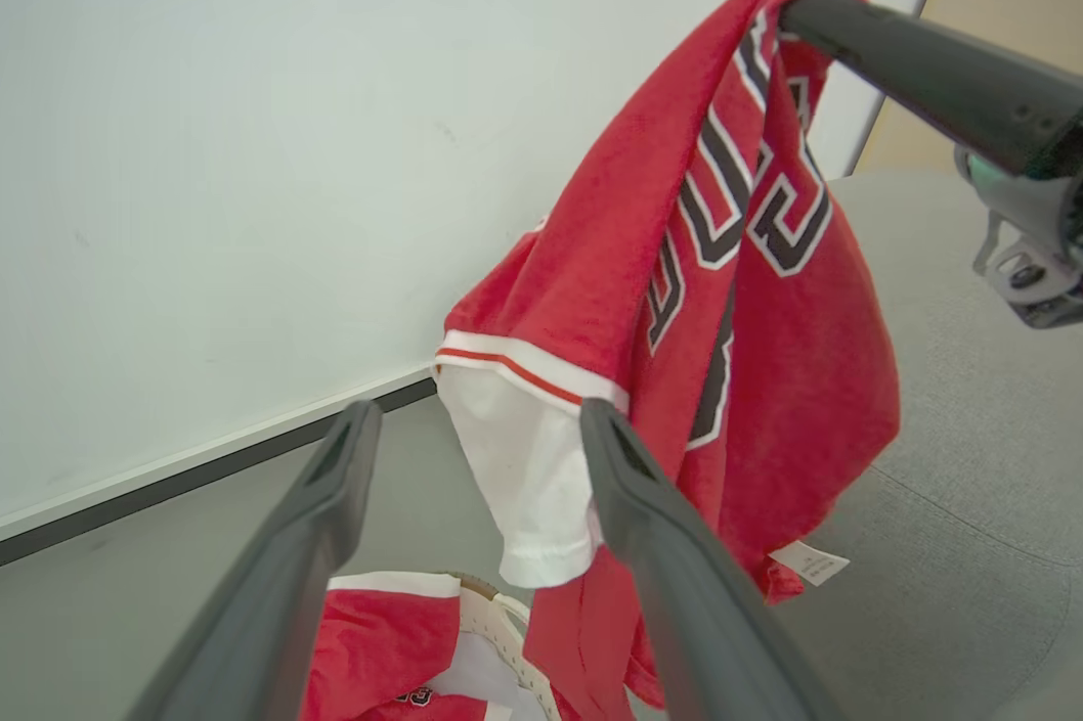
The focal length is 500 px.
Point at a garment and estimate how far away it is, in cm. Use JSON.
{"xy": [679, 303], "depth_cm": 16.4}
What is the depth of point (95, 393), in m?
0.57
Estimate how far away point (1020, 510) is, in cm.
32.1
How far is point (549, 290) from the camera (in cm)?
18.7
